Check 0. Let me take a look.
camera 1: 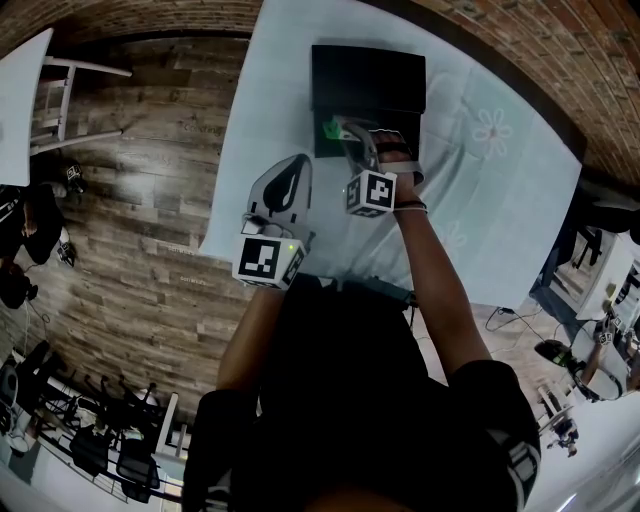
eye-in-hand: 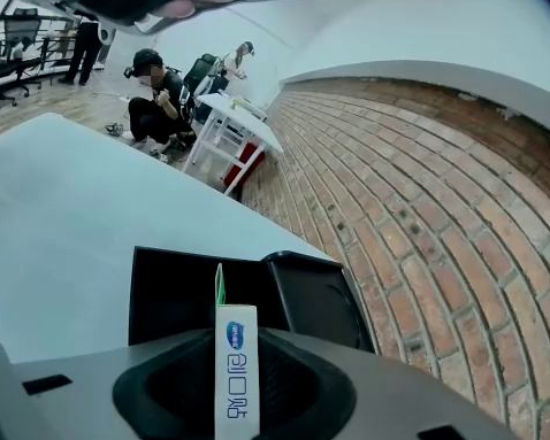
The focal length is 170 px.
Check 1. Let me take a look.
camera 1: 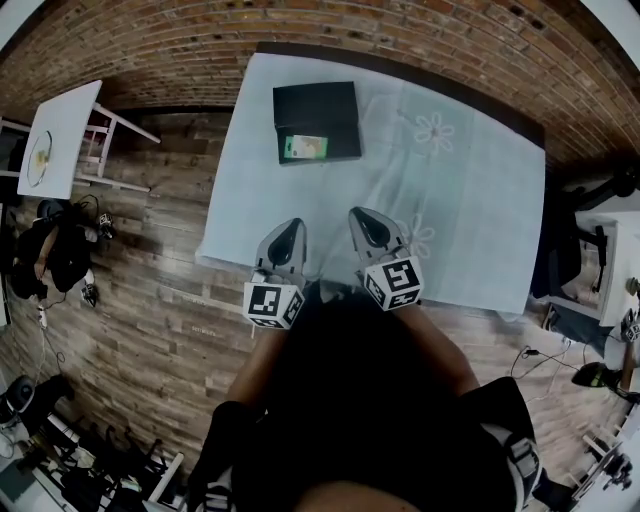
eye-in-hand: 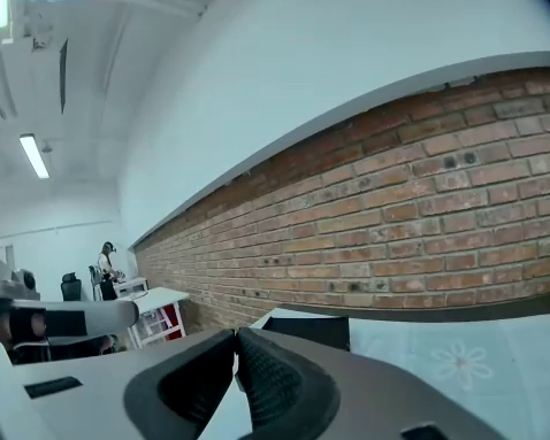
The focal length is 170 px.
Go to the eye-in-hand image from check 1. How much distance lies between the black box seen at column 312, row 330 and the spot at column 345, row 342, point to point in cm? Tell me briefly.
Approximately 10.3 cm.
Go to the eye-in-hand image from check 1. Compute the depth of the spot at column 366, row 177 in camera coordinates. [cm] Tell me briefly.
The spot at column 366, row 177 sits about 57.7 cm away.
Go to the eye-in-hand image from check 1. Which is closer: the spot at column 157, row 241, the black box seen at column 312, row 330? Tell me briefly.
It's the black box seen at column 312, row 330.
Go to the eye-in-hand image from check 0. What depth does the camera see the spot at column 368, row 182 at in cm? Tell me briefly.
Depth: 59.0 cm.
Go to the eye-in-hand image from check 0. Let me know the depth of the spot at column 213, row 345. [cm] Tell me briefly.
Depth: 8.0 cm.
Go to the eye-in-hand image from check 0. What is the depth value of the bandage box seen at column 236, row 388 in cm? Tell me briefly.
7.0 cm or so.
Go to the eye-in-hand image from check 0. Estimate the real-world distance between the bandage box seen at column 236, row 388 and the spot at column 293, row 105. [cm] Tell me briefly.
I get 218.7 cm.
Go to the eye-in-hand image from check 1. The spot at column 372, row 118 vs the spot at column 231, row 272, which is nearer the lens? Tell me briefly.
The spot at column 372, row 118 sits closer.
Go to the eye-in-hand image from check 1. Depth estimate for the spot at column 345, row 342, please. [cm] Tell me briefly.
I'd estimate 33.6 cm.
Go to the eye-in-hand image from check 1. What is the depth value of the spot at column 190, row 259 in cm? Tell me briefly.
I'd estimate 128.5 cm.
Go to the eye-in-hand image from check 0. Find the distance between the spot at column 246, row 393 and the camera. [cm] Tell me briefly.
Maybe 7.0 cm.
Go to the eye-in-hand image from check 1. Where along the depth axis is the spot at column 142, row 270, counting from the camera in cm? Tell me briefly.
Roughly 249.1 cm.
